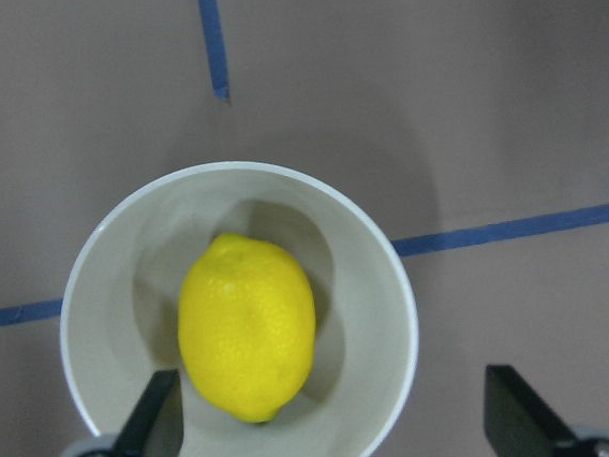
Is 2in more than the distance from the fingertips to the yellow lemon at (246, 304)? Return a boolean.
false
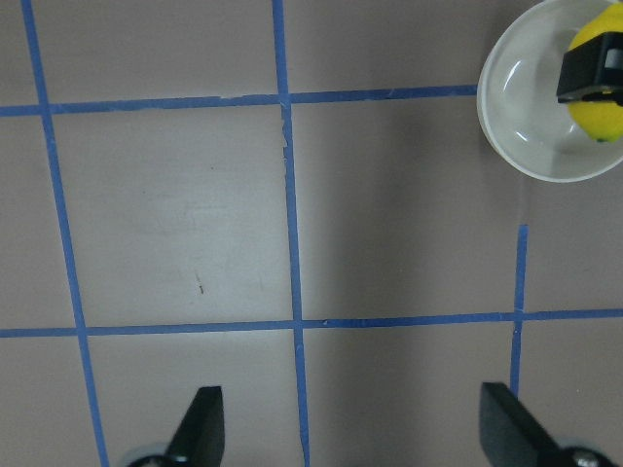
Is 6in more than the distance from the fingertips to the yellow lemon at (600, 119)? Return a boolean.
false
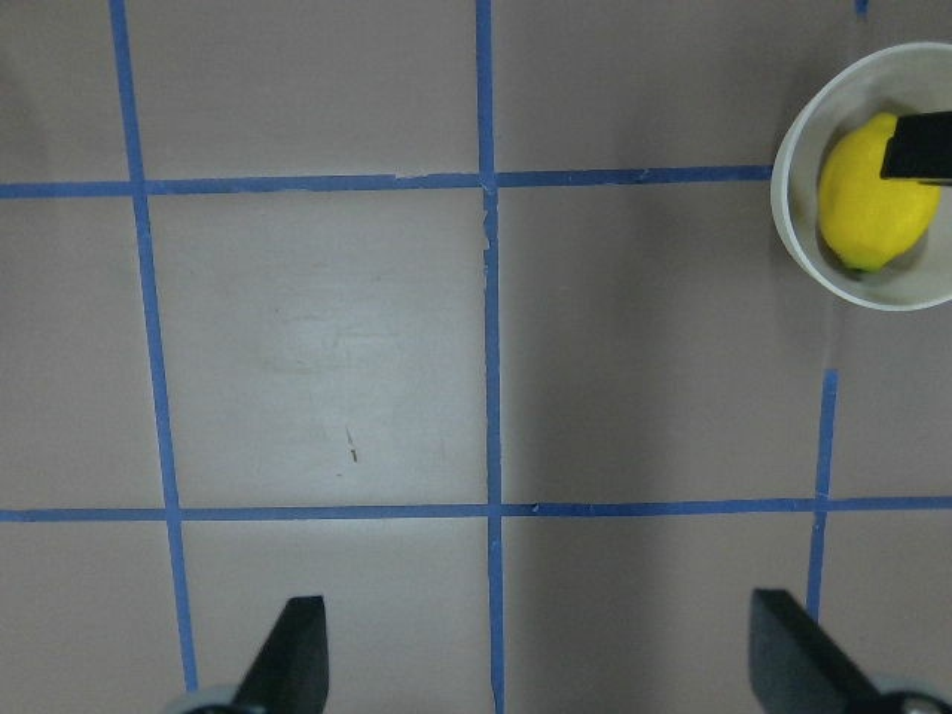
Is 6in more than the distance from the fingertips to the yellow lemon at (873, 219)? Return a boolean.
false
